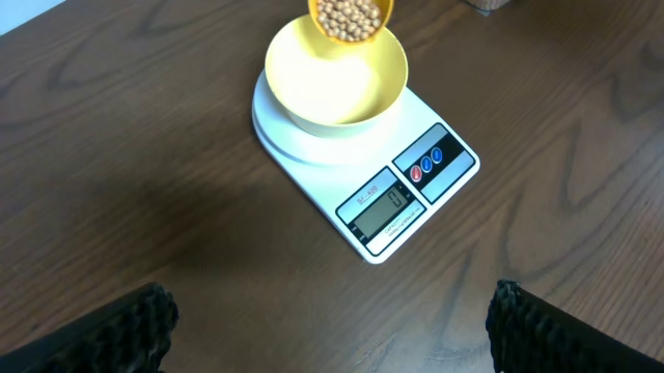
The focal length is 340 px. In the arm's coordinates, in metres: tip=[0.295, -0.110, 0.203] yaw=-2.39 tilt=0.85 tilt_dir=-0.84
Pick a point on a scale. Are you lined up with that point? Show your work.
Scale: pixel (379, 177)
Spot straight below the gripper: (329, 318)
Offset right in the image ≈ 0.044 m
Offset up in the image ≈ 0.122 m
Image right, in the arm's axes = (cos(yaw), sin(yaw)) = (cos(-2.39), sin(-2.39)) = (-0.731, -0.683)
Image up, in the arm's axes = (-sin(yaw), cos(yaw)) = (0.683, -0.731)
Move = offset right * image right + offset up * image up = 0.044 * (-0.731, -0.683) + 0.122 * (0.683, -0.731) = (0.051, -0.119) m
Goal = tip + move = (0.295, -0.110) + (0.051, -0.119) = (0.346, -0.229) m
Distance to move = sqrt(0.051^2 + (-0.119)^2) = 0.129 m
Lined up (within 0.02 m)? 0.129 >= 0.02, so no
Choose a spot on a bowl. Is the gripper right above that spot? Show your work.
Bowl: pixel (337, 83)
Spot straight below the gripper: (329, 318)
Offset right in the image ≈ 0.005 m
Offset up in the image ≈ 0.206 m
Image right, in the arm's axes = (cos(yaw), sin(yaw)) = (cos(-2.39), sin(-2.39)) = (-0.731, -0.683)
Image up, in the arm's axes = (-sin(yaw), cos(yaw)) = (0.683, -0.731)
Move = offset right * image right + offset up * image up = 0.005 * (-0.731, -0.683) + 0.206 * (0.683, -0.731) = (0.137, -0.154) m
Goal = tip + move = (0.295, -0.110) + (0.137, -0.154) = (0.432, -0.264) m
Distance to move = sqrt(0.137^2 + (-0.154)^2) = 0.206 m
Lined up (within 0.02 m)? 0.206 >= 0.02, so no
